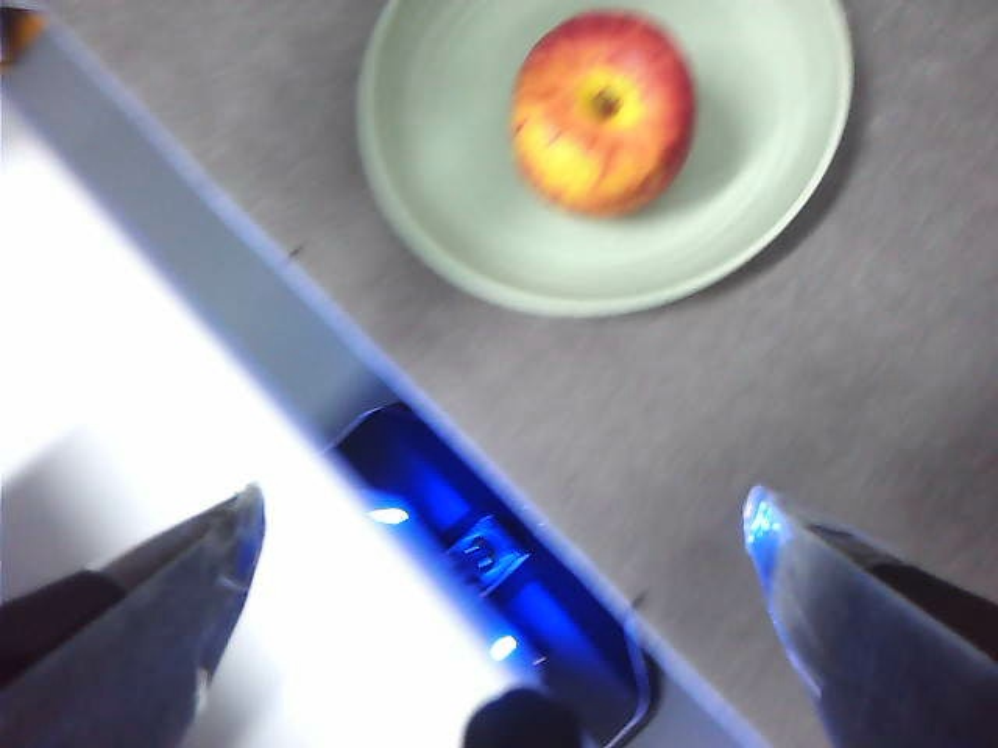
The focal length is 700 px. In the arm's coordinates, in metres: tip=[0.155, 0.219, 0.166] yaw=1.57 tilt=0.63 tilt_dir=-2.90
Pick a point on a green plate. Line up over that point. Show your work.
Green plate: at (771, 61)
Going straight down, the gripper lands at: (574, 525)
Offset right in the picture ≈ 0.086 m
Offset up in the picture ≈ 0.192 m
Picture right, in the arm's axes = (cos(yaw), sin(yaw)) = (cos(1.57), sin(1.57)) = (0.001, 1.000)
Picture up, in the arm's axes = (-sin(yaw), cos(yaw)) = (-1.000, 0.001)
Move = offset right × picture right + offset up × picture up = 0.086 × (0.001, 1.000) + 0.192 × (-1.000, 0.001) = (-0.192, 0.086) m
Target = tip + move = (0.155, 0.219) + (-0.192, 0.086) = (-0.037, 0.305) m
Distance to move = √((-0.192)² + 0.086²) = 0.210 m
Lined up to begin with (within 0.02 m)? 0.210 ≥ 0.02, so no
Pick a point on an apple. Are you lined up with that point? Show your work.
Apple: at (604, 105)
Going straight down, the gripper lands at: (574, 525)
Offset right in the picture ≈ 0.017 m
Offset up in the picture ≈ 0.143 m
Picture right, in the arm's axes = (cos(yaw), sin(yaw)) = (cos(1.57), sin(1.57)) = (0.001, 1.000)
Picture up, in the arm's axes = (-sin(yaw), cos(yaw)) = (-1.000, 0.001)
Move = offset right × picture right + offset up × picture up = 0.017 × (0.001, 1.000) + 0.143 × (-1.000, 0.001) = (-0.143, 0.017) m
Target = tip + move = (0.155, 0.219) + (-0.143, 0.017) = (0.012, 0.236) m
Distance to move = √((-0.143)² + 0.017²) = 0.144 m
Lined up (within 0.02 m)? 0.144 ≥ 0.02, so no
